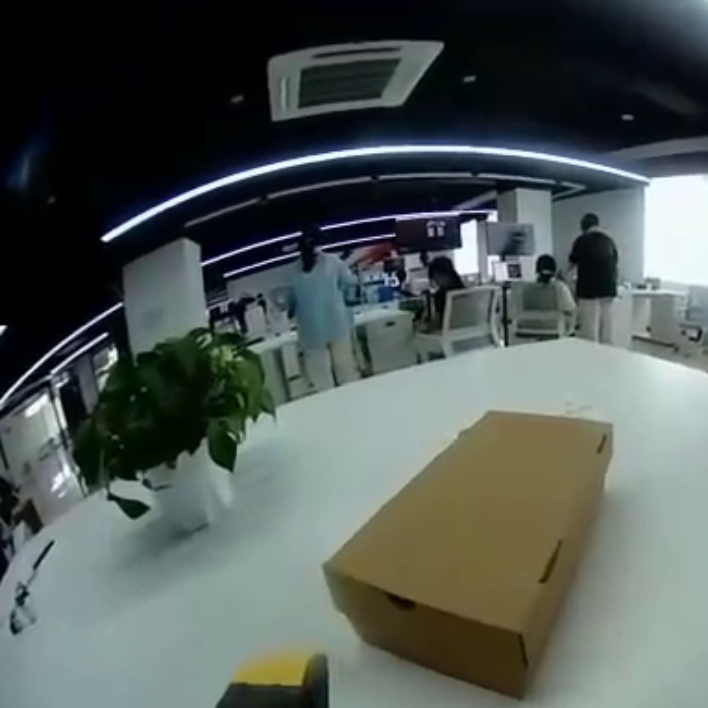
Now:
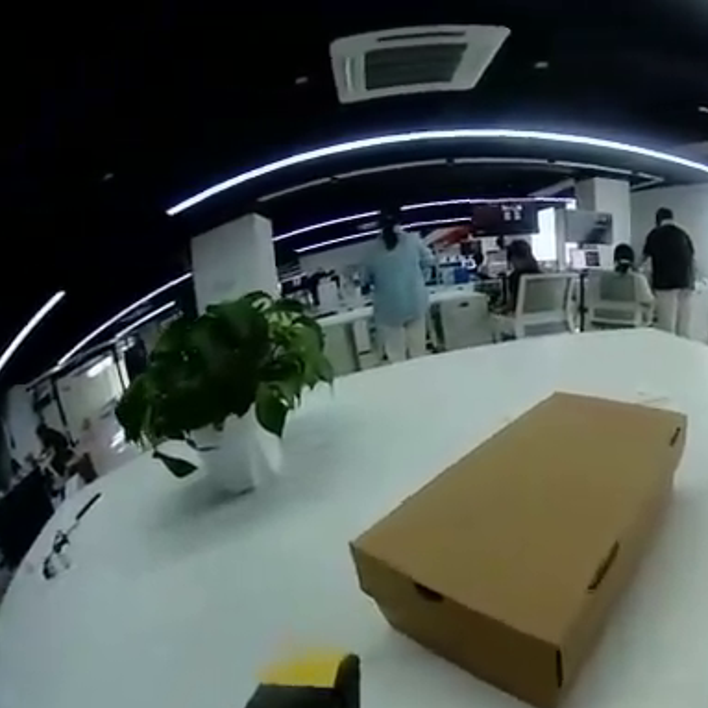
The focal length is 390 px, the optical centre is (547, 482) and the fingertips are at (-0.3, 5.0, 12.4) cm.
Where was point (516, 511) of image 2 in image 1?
[467, 524]
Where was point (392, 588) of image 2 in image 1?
[363, 604]
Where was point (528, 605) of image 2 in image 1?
[489, 602]
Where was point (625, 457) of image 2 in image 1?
[559, 467]
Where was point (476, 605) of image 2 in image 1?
[443, 606]
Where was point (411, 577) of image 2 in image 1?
[383, 589]
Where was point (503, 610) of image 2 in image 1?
[468, 608]
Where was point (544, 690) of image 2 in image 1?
[510, 676]
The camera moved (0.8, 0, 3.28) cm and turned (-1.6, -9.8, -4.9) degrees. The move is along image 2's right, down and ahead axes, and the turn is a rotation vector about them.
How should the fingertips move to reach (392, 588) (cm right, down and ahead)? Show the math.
Same point in image 1: (363, 604)
Lens distortion: too large to triangulate
Depth ≈ 22.9 cm
Right of the camera ≈ -9.9 cm
Down from the camera ≈ 6.8 cm
From the fingertips = (right, down, depth) − fingertips = (-9.9, 6.8, 22.9) − (-0.3, 5.0, 12.4) = (-9.6, 1.8, 10.5) cm
Between the fingers? no
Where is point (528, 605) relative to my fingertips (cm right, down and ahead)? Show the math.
Same point in image 1: (489, 602)
Lens distortion: too large to triangulate
Depth ≈ 19.1 cm
Right of the camera ≈ -0.9 cm
Down from the camera ≈ 6.2 cm
From the fingertips = (right, down, depth) − fingertips = (-0.9, 6.2, 19.1) − (-0.3, 5.0, 12.4) = (-0.6, 1.2, 6.7) cm
Between the fingers? no
